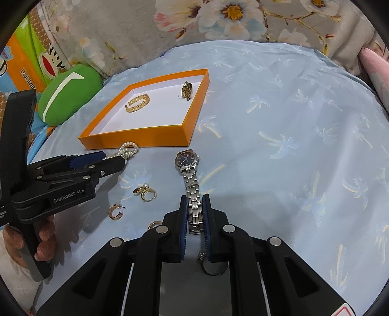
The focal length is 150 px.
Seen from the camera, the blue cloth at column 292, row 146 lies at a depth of 144 millimetres.
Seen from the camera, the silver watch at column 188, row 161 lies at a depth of 156 millimetres.
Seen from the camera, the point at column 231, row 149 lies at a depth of 161 millimetres.
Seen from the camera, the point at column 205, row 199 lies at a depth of 107 millimetres.
